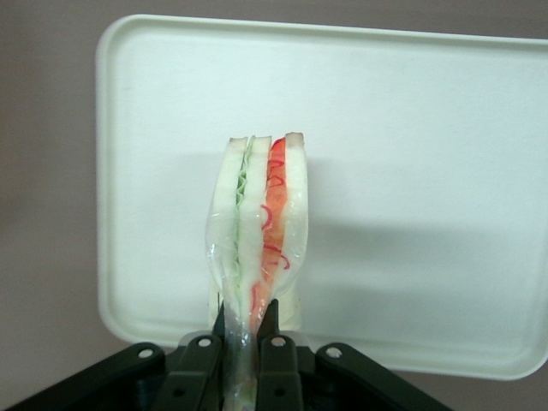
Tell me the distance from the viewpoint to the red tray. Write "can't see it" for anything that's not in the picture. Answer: can't see it
Point to the tray, then give the depth in inches. Write "can't see it" for anything that's not in the picture. Answer: (446, 171), 10.4 in
Please compute the straight-line distance between pixel (227, 397) and pixel (292, 365). Answer: 1.4 in
